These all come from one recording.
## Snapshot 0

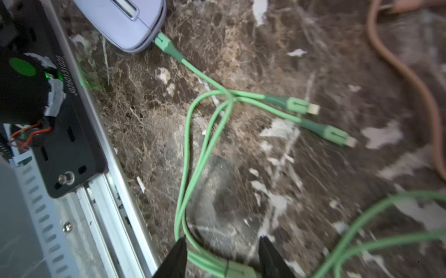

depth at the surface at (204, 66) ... 5 in
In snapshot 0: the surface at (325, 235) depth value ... 5 in
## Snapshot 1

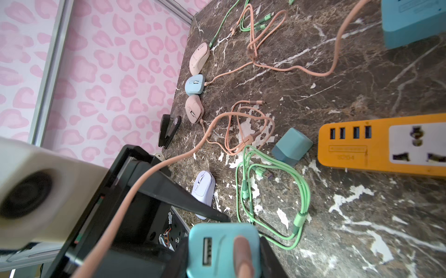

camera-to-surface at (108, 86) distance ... 25 in
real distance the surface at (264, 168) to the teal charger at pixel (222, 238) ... 8 in
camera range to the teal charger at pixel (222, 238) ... 3 in
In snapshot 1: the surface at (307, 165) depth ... 9 in
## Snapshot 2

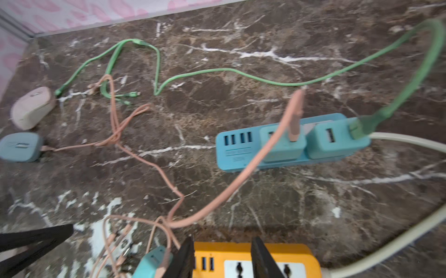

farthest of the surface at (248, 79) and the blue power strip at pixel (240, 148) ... The surface at (248, 79)
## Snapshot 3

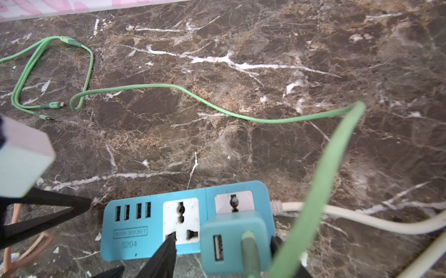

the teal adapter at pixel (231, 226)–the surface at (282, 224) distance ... 4 in
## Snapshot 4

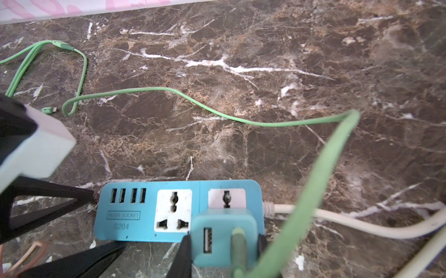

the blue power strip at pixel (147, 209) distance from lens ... 6 in
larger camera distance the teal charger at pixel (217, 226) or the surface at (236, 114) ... The surface at (236, 114)
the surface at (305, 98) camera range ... 8 in
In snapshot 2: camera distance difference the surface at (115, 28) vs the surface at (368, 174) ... 8 in
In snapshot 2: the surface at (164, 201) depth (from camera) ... 10 in
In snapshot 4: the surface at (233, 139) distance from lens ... 7 in
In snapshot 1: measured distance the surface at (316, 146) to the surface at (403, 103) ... 4 in
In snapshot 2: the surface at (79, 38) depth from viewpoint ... 16 in
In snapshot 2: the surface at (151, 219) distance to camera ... 10 in
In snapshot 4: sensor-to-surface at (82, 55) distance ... 10 in
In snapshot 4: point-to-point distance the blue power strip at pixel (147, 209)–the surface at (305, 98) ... 8 in
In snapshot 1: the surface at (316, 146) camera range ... 9 in
